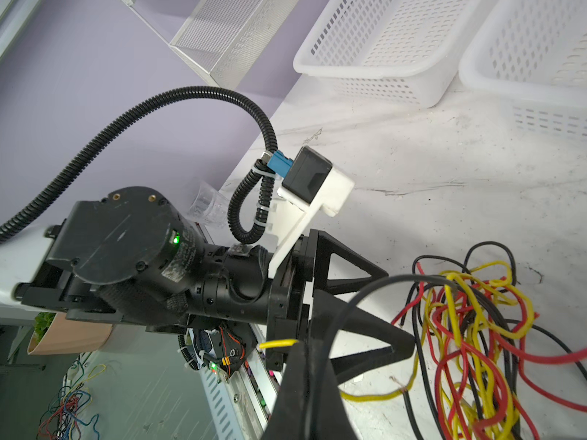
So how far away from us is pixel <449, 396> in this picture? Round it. About 0.22 meters
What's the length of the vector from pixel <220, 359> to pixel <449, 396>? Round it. About 0.31 meters
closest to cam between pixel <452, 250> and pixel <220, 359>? Pixel <452, 250>
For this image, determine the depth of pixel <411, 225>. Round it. About 0.30 meters
